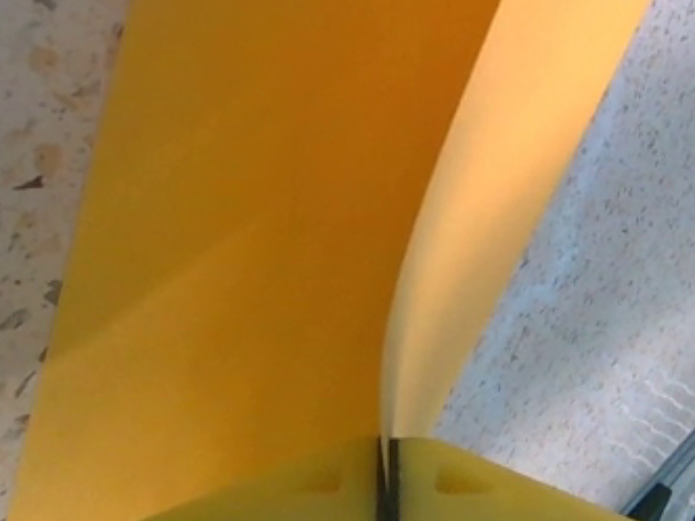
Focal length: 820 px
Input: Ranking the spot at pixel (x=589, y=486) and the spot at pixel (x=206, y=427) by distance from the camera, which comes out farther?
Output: the spot at pixel (x=589, y=486)
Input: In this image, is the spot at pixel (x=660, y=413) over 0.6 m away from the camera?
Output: no
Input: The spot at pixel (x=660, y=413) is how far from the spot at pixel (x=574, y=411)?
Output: 0.162 m
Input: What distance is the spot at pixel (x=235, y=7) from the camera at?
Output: 0.095 m
